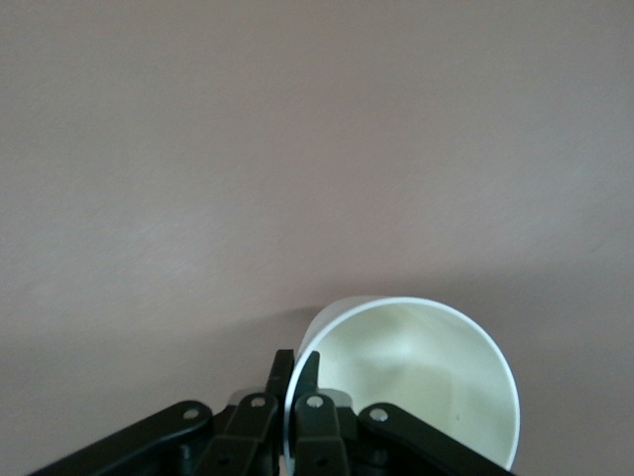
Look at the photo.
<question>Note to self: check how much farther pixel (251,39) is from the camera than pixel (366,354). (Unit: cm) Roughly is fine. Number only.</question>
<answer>4</answer>
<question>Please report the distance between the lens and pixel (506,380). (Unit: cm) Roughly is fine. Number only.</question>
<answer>15</answer>
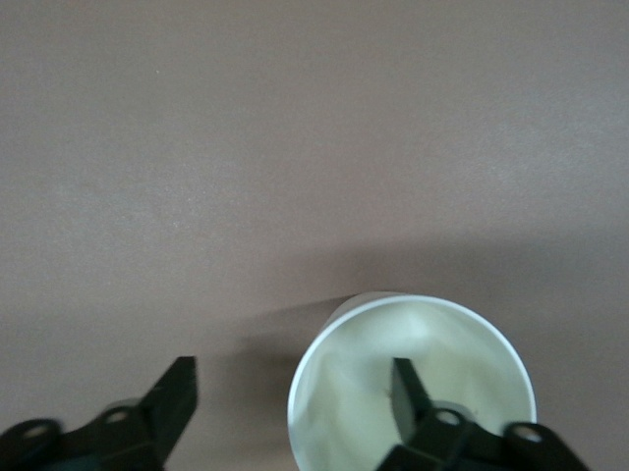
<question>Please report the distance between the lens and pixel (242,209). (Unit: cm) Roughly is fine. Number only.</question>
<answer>20</answer>
